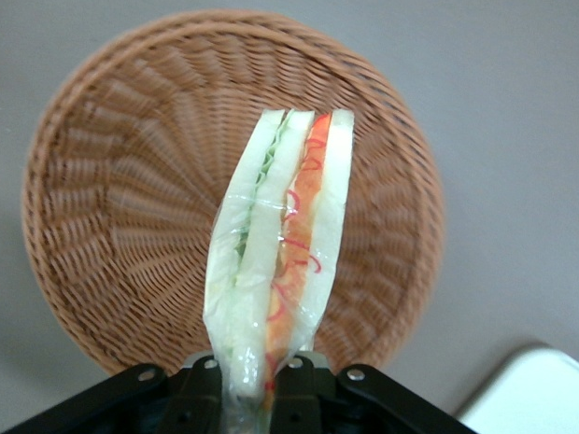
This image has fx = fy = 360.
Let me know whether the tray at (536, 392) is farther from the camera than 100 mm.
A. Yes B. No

A.

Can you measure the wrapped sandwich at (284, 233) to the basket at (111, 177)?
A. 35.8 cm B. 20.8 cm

B.

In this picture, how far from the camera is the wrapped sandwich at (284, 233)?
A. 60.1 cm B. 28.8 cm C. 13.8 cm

C.

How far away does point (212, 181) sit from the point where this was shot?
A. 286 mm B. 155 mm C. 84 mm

A.

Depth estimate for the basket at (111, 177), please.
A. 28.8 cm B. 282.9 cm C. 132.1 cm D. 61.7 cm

A.

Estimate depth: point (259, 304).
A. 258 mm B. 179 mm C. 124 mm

C.

